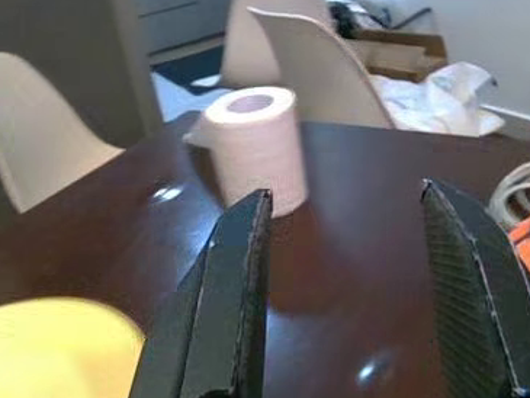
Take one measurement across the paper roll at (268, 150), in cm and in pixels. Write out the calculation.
Real span ≈ 7.7 cm
Endpoints: (213, 158), (299, 147)
Apparent span = √((299 − 213)² + (158 − 147)²) = 87 px
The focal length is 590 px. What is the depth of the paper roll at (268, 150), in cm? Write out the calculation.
Distance = focal length × real span / apparent span = 590 × 7.7 / 87 = 52.2 cm
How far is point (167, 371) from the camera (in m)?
0.070
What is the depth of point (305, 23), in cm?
106.3
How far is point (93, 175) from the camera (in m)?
0.685
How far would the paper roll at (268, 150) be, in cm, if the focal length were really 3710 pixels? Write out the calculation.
Distance = focal length × real span / apparent span = 3710 × 7.7 / 87 = 328.4 cm
